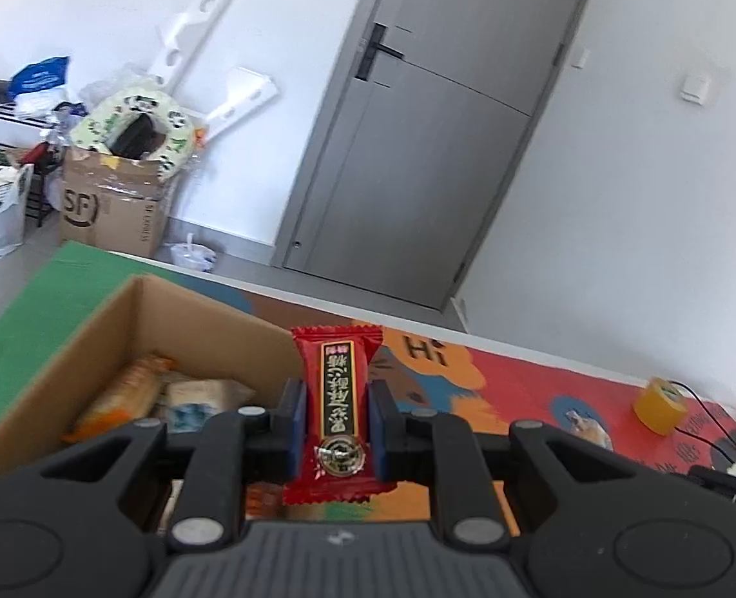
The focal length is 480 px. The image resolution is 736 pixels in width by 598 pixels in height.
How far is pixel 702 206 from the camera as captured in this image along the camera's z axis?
0.97 m

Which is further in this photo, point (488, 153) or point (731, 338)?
point (488, 153)

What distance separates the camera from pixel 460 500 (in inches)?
2.80

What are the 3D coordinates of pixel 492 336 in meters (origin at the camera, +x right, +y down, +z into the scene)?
(0.486, 0.146, 1.821)

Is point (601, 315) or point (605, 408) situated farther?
point (601, 315)

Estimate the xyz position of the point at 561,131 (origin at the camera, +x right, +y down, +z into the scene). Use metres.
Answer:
(0.752, -0.630, 1.653)

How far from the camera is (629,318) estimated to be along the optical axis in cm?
116.6

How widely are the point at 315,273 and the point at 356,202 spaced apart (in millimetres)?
373

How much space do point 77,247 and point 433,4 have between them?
162.8 cm

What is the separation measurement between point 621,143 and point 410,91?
0.83 metres

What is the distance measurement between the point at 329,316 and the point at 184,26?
55.01 inches

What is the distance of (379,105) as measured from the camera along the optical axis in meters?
1.74

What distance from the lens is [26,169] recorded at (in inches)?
50.97

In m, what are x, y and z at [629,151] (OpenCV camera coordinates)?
(0.817, -0.441, 1.271)

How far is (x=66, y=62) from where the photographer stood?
1.44m

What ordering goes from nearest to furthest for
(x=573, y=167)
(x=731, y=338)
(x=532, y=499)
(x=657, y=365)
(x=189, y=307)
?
(x=532, y=499), (x=189, y=307), (x=731, y=338), (x=657, y=365), (x=573, y=167)

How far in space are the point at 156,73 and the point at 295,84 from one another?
1.714ft

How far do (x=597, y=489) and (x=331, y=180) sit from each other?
1.89 metres

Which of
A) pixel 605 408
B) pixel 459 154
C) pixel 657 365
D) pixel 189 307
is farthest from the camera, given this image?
pixel 459 154

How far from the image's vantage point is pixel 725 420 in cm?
70.9

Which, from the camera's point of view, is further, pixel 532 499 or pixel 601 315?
pixel 601 315

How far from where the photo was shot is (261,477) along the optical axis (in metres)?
0.10

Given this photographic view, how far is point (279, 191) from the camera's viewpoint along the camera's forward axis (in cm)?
187.3
